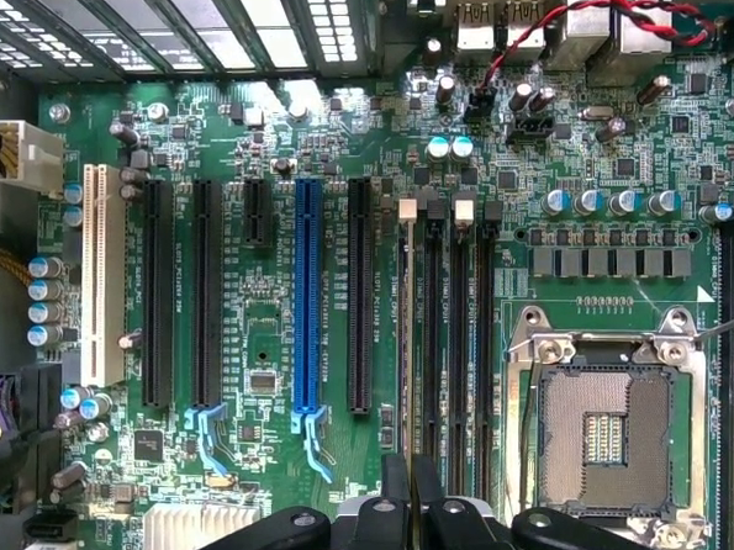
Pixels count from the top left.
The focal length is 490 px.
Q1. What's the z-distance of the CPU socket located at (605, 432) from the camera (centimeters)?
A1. 19 cm.

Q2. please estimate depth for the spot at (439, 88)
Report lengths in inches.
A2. 7 in.

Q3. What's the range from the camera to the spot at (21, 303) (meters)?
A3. 0.20 m.

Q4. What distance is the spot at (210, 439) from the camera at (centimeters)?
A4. 19 cm.

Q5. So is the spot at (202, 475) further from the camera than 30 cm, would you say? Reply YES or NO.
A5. NO.

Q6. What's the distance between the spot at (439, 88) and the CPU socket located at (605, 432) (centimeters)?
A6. 15 cm.

